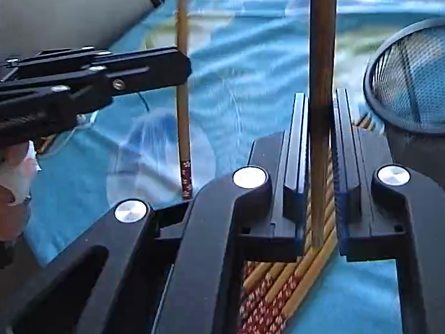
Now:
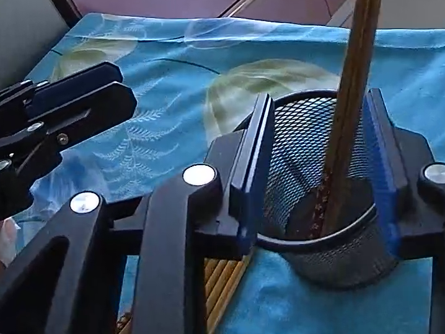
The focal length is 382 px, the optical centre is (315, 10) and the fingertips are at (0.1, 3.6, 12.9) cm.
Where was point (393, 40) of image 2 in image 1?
out of view
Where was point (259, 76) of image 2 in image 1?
[364, 40]
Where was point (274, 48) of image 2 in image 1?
[377, 18]
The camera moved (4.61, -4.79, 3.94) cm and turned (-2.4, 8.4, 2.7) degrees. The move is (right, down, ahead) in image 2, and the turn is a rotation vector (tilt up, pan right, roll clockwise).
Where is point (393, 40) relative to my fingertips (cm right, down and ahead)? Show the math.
In image 1: out of view, so can't triangulate
Depth: about 33.6 cm
Right of the camera = (x - centre x) * depth / focal length = (393 - 315) * 33.6 / 382 = 6.9 cm
Down from the camera = (y - centre y) * depth / focal length = (40 - 10) * 33.6 / 382 = 2.6 cm
From the fingertips = (right, down, depth) - fingertips = (6.9, 2.6, 33.6) - (0.1, 3.6, 12.9) = (6.8, -1.0, 20.7) cm
Between the fingers? no
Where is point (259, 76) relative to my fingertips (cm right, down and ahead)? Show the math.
In image 1: (364, 40)
Lens distortion: small
Corrected for the turn = (364, 40) rotated by (2.4, -8.4, -2.7) degrees = (309, 23)
Disparity in y = 23 - 76 = -53 px
Pixels from centre = 23 - 10 = 13 px
Depth = (focal length * move down - pixels from centre * move ahead) / disparity = (382 * (-4.79) - 13 * 3.94) / (-53) = (-1829.78 - 51.22) / (-53) = -1881 / (-53) = 35.5 cm
Right of the camera = (x - centre x) * depth / focal length = (259 - 315) * 35.5 / 382 = -5.2 cm
Down from the camera = (y - centre y) * depth / focal length = (76 - 10) * 35.5 / 382 = 6.1 cm
From the fingertips = (right, down, depth) - fingertips = (-5.2, 6.1, 35.5) - (0.1, 3.6, 12.9) = (-5.3, 2.5, 22.6) cm
Between the fingers? no
